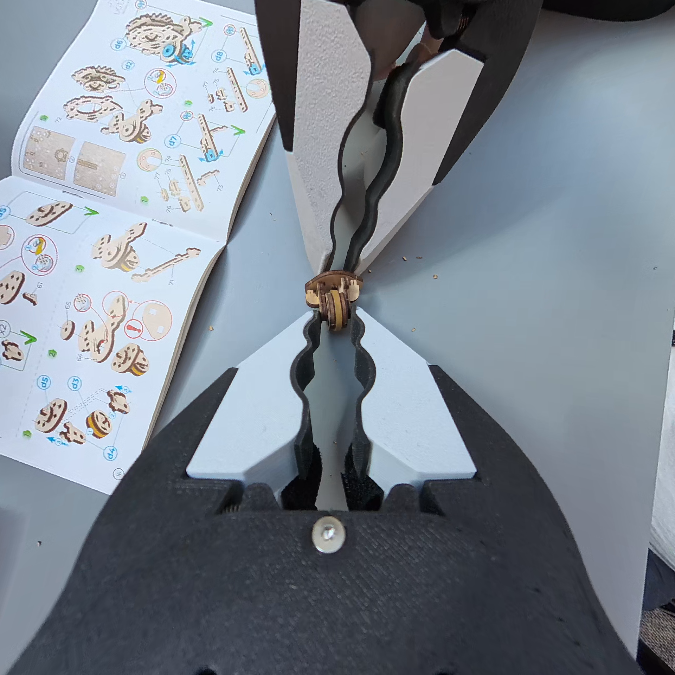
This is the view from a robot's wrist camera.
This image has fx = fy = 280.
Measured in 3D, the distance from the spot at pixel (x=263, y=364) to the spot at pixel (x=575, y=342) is 17.6 cm.
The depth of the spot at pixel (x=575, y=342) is 16.3 cm.
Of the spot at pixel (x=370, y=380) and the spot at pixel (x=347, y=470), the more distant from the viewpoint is the spot at pixel (x=347, y=470).
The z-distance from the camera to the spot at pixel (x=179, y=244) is 16.4 cm.
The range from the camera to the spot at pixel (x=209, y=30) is 18.6 cm.
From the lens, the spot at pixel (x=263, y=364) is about 9.7 cm away.
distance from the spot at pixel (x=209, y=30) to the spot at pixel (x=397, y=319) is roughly 22.7 cm
